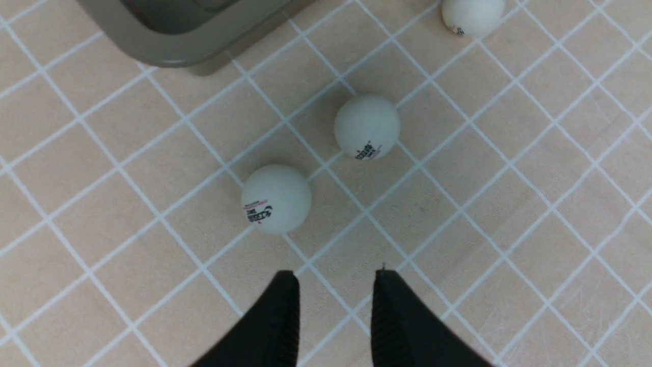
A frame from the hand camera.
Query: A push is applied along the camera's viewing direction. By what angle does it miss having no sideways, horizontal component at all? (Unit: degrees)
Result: 16
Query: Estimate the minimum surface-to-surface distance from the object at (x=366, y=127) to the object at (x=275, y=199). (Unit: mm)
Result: 30
